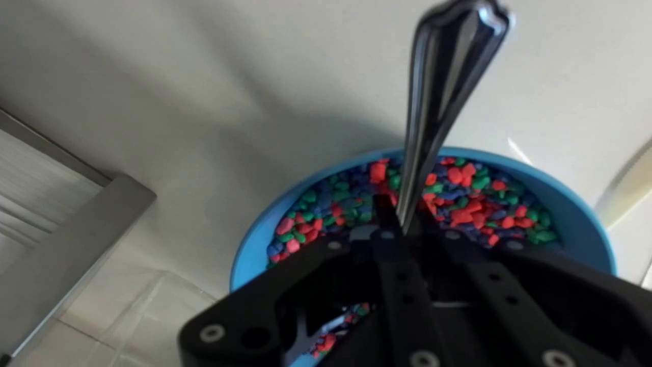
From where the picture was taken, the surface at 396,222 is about 139 mm away.
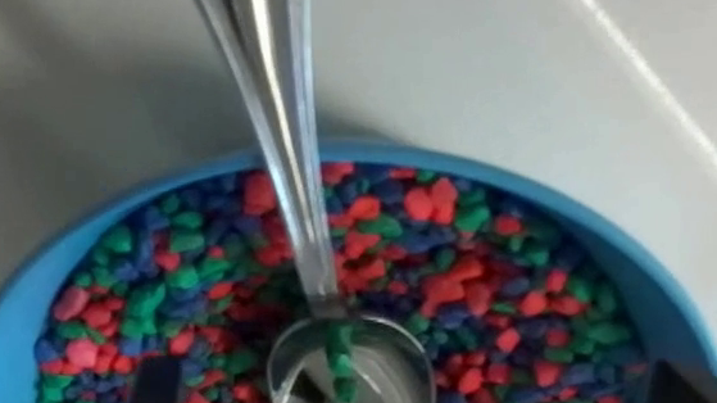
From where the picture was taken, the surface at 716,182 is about 254 mm away.
